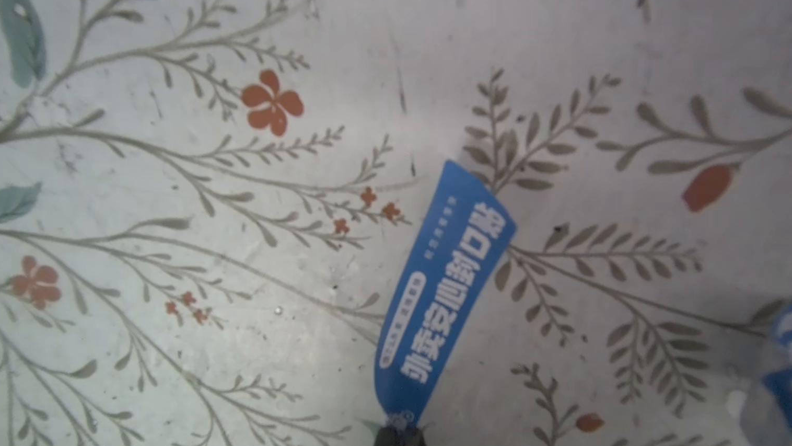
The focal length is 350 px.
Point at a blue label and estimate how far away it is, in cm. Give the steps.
Position in the image: (468, 227)
Edge pixels: (399, 282), (470, 310)
Apparent span = √((470 - 399)² + (310 - 282)²) = 76 px
Physical span ≈ 1.9 cm
Distance from the camera = focal length · physical span / apparent span = 350 · 1.9 / 76 = 8.8 cm
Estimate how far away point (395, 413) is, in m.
0.10
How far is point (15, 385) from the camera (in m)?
0.11
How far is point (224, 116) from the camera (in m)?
0.09
